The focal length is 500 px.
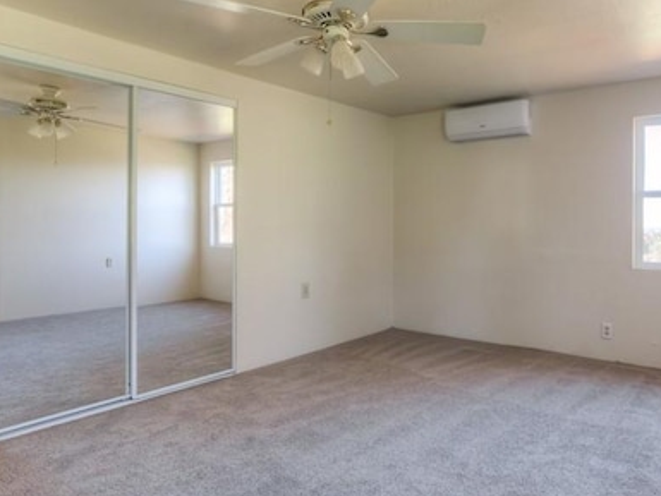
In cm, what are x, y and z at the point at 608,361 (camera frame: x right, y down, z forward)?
(237, 96, 411)

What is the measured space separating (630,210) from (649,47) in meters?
1.40

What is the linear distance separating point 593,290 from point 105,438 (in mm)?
3820

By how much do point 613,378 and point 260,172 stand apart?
3.22m

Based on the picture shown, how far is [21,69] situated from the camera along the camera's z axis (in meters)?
3.02

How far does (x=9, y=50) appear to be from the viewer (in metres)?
2.84

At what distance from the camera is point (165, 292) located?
4213 millimetres

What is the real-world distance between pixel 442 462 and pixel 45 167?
11.2 feet

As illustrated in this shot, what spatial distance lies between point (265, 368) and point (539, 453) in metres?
2.30

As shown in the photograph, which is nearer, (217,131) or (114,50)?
(114,50)

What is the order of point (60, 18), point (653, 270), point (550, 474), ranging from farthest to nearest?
point (653, 270), point (60, 18), point (550, 474)

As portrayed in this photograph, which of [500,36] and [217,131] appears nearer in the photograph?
[500,36]

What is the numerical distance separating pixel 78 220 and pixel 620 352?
179 inches

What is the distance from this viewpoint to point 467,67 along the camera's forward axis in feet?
11.8

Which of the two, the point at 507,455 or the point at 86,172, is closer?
the point at 507,455

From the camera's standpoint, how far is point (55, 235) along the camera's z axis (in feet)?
13.0

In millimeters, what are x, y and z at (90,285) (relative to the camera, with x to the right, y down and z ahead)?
(-1873, 286, 4104)

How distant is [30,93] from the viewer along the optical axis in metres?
3.28

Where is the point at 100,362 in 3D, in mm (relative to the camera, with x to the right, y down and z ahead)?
(-1719, 859, 3960)

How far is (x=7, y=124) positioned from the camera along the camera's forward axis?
3.17m

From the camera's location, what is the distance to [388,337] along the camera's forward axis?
5168 mm

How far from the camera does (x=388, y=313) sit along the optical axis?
559 centimetres

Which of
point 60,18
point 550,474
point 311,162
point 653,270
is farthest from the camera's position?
point 311,162
